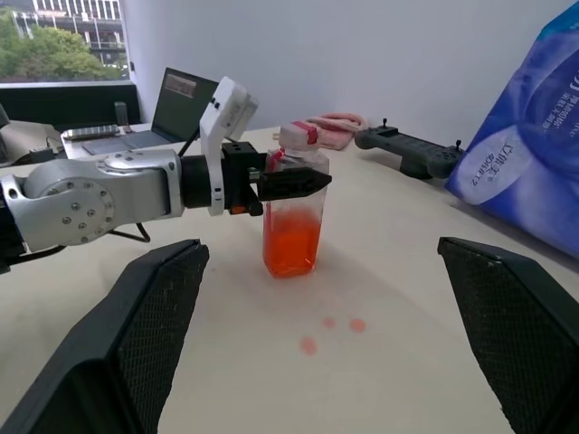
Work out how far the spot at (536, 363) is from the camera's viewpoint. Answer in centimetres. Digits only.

6.5

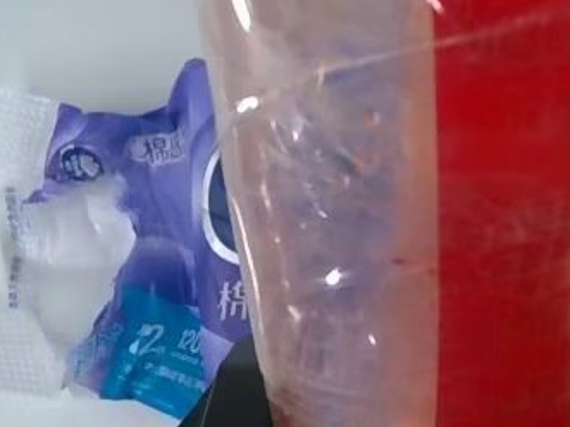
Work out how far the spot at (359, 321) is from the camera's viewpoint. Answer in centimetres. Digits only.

6.1

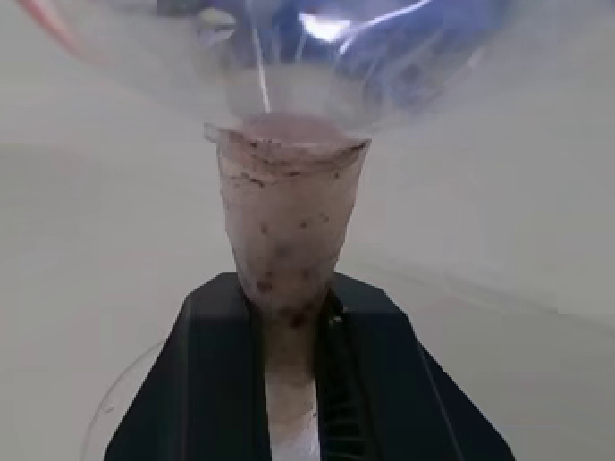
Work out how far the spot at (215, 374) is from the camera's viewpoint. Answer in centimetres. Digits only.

7.0

